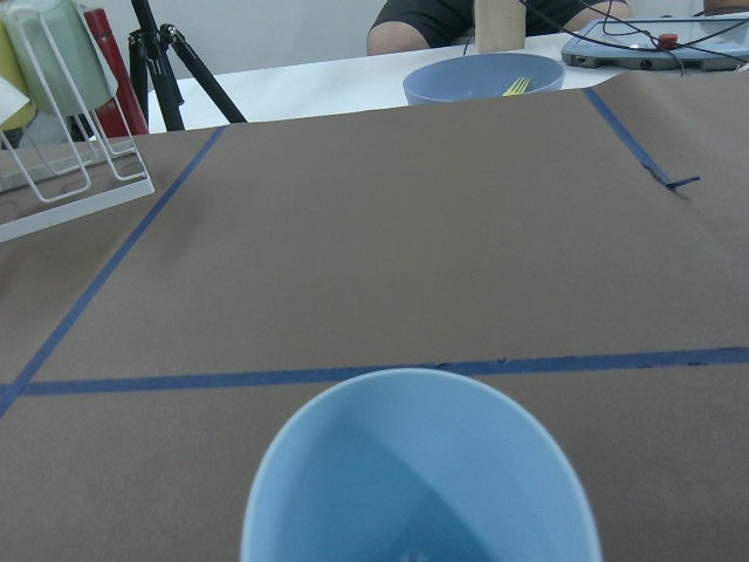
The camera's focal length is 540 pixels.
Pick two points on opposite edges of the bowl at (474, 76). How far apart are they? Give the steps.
Physical span ≈ 19.7 cm
Opposite edges: (402, 84), (563, 67)
Apparent span = √((563 - 402)² + (84 - 67)²) = 162 px
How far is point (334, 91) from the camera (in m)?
1.014
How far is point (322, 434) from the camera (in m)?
0.167
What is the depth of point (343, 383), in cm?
16.7
